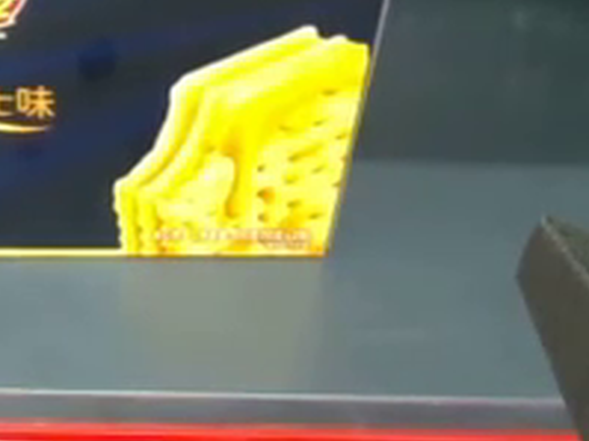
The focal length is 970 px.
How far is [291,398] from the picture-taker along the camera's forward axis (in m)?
0.273

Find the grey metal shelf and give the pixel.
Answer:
[424,288]

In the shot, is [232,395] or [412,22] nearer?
[232,395]

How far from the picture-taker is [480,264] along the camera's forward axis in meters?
0.337

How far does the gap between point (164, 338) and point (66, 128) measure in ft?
0.227

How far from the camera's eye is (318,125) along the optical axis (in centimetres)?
29.7

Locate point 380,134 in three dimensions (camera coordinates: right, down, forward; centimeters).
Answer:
(3.0, -3.2, 39.5)

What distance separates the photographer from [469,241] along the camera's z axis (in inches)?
13.65

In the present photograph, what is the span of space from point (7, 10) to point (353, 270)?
13.7cm

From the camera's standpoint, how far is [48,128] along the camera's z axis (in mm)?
283

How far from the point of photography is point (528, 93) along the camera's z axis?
17.38 inches

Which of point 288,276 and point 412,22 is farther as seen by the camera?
point 412,22

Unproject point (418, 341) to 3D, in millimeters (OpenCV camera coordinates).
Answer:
(35, 37, 301)

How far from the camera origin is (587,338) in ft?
0.399

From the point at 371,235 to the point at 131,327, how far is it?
9.5cm

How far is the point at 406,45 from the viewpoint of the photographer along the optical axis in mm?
462

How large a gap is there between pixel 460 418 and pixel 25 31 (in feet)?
0.536

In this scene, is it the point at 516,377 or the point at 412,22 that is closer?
the point at 516,377
